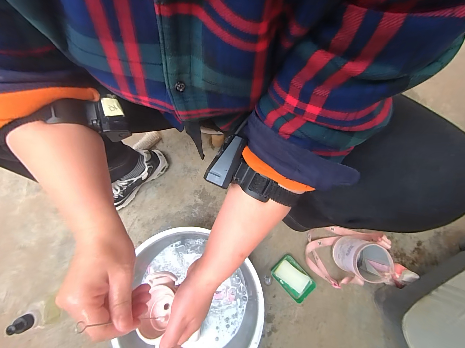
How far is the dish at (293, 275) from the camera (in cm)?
58.2
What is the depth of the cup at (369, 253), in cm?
55.5
